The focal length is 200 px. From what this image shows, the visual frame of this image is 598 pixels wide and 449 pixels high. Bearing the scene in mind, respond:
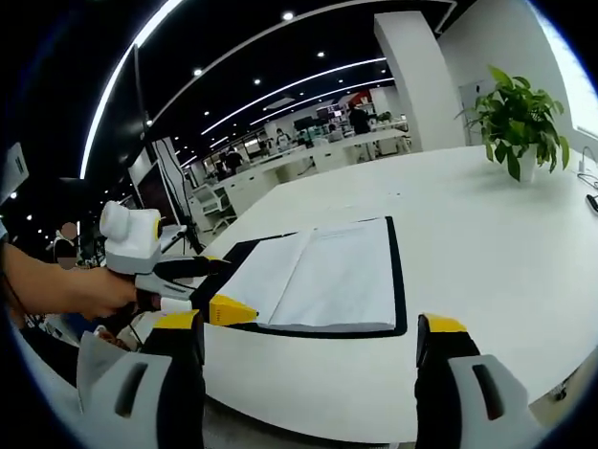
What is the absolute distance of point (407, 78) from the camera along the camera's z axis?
1813 mm

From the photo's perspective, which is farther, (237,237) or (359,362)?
(237,237)

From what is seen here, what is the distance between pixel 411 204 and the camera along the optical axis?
18.80 inches

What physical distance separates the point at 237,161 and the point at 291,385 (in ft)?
17.810

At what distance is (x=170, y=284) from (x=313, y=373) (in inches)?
7.72

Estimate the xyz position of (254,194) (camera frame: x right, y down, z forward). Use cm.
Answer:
(-64.8, -42.8, 284.4)

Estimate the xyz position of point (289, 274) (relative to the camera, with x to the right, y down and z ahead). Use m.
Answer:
(-0.019, 0.098, 0.389)

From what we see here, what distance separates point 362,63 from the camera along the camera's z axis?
366.4 cm

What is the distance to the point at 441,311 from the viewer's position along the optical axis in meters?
0.198

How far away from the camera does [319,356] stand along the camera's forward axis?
21.8 centimetres

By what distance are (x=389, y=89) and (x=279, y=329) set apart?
7407 mm

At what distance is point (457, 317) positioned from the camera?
177 millimetres

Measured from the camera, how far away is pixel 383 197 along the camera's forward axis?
57.4cm

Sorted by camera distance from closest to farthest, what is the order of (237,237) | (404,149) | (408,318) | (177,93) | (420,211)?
(408,318) < (420,211) < (237,237) < (177,93) < (404,149)

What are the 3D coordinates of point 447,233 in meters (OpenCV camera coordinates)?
(0.293, 0.015, 0.323)

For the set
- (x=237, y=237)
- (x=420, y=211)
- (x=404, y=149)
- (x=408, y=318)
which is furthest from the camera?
(x=404, y=149)

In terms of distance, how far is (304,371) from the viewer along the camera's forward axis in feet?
0.667

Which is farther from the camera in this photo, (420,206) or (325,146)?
(325,146)

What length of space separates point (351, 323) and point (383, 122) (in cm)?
568.5

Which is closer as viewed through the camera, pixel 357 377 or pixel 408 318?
pixel 357 377

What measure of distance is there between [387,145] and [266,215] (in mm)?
4732

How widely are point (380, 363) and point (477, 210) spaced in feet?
1.340

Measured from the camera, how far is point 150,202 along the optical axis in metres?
0.650
